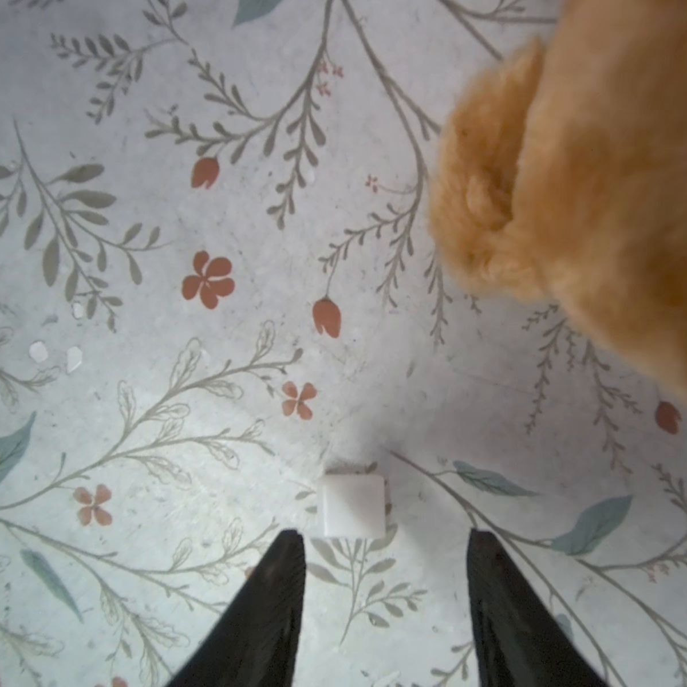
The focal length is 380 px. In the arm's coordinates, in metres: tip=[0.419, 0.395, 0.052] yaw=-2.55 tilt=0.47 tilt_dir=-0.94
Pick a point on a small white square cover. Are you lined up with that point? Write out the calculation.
Small white square cover: pixel (354, 505)
Going straight down, the gripper lands at: (389, 505)
Error right in the picture ~ -0.012 m
Error up in the picture ~ 0.001 m
Picture right, in the arm's axes = (cos(yaw), sin(yaw)) = (cos(-2.55), sin(-2.55)) = (-0.830, -0.558)
Picture up, in the arm's axes = (-sin(yaw), cos(yaw)) = (0.558, -0.830)
Move = error right * picture right + error up * picture up = -0.012 * (-0.830, -0.558) + 0.001 * (0.558, -0.830) = (0.011, 0.006) m
New position = tip + move = (0.419, 0.395) + (0.011, 0.006) = (0.430, 0.401) m
Distance to move = sqrt(0.011**2 + 0.006**2) = 0.013 m
Lined up (within 0.02 m)? 0.013 < 0.02, so yes
